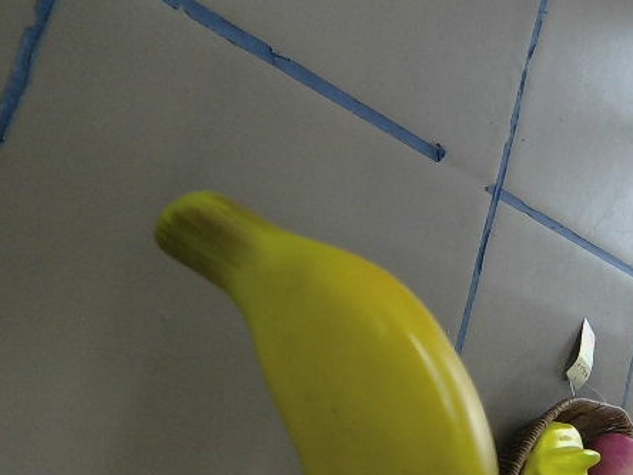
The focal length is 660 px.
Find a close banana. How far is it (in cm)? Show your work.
Position in the image: (368, 382)
Edge pixels: (280, 412), (440, 330)
Apparent span = √((440 - 280)² + (412 - 330)²) = 180 px
Real span ≈ 4.6 cm
Distance from the camera = focal length · real span / apparent span = 660 · 4.6 / 180 = 16.9 cm
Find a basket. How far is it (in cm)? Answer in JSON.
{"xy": [593, 418], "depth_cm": 72.6}
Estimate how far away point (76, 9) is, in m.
0.31
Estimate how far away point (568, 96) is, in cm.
67.1
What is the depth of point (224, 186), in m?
0.39
